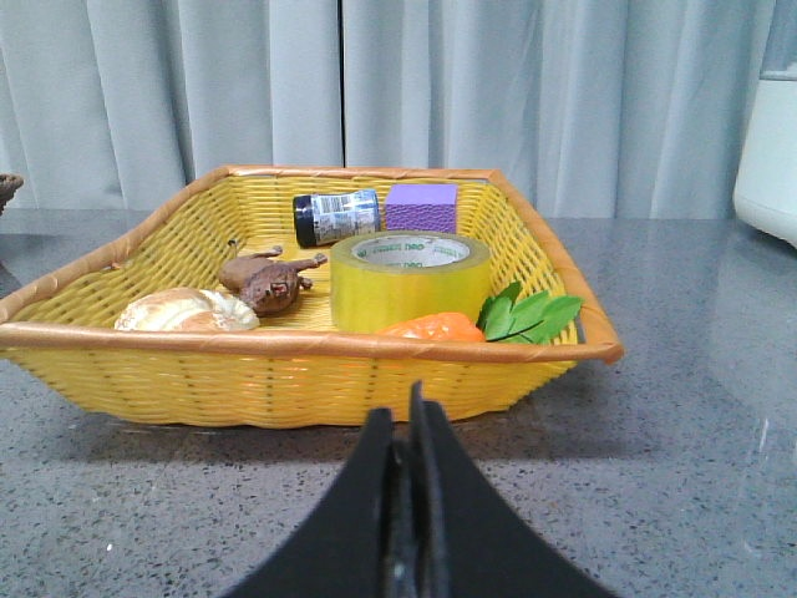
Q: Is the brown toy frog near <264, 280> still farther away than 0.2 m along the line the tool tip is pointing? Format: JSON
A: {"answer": true}
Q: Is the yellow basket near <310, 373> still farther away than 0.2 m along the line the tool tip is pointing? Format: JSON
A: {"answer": false}
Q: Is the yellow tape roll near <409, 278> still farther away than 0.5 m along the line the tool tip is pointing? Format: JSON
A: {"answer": false}
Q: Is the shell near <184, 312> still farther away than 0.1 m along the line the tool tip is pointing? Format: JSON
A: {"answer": true}
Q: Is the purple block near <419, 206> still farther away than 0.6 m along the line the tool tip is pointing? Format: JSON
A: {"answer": false}
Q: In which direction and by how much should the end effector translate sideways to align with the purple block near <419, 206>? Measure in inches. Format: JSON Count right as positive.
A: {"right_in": 0.6}
